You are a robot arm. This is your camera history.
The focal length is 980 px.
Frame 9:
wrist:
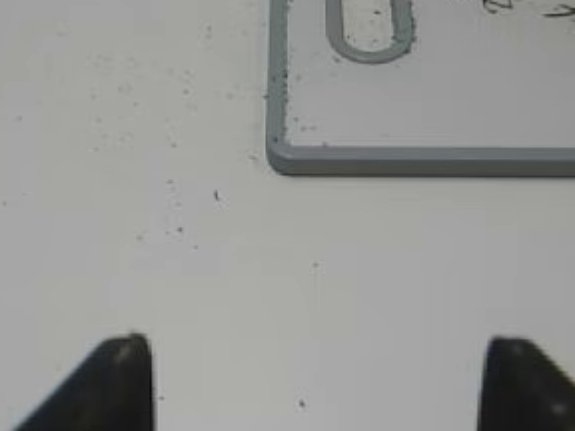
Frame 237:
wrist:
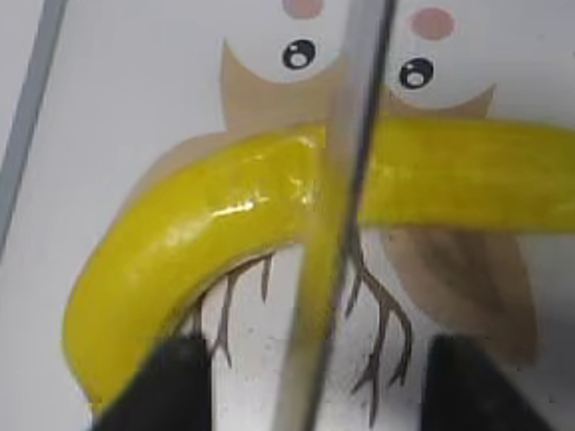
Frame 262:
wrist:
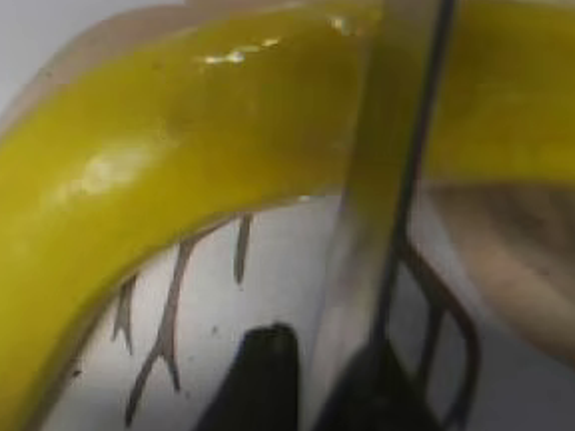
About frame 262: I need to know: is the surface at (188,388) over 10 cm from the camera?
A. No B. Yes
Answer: B. Yes
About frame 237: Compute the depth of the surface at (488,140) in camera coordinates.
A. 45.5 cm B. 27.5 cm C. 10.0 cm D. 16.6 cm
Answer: B. 27.5 cm
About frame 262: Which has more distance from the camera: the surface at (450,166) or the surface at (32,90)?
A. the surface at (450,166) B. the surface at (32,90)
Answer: B. the surface at (32,90)
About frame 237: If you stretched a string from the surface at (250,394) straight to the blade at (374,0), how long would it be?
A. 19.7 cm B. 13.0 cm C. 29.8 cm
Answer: B. 13.0 cm
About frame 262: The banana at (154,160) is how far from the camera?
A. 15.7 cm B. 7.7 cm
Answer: A. 15.7 cm
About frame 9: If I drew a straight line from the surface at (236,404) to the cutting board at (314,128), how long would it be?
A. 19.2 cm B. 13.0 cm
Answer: B. 13.0 cm
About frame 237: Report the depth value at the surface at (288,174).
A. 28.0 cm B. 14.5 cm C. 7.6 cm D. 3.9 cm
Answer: A. 28.0 cm
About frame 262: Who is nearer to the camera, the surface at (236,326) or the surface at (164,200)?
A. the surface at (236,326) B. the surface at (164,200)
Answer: B. the surface at (164,200)
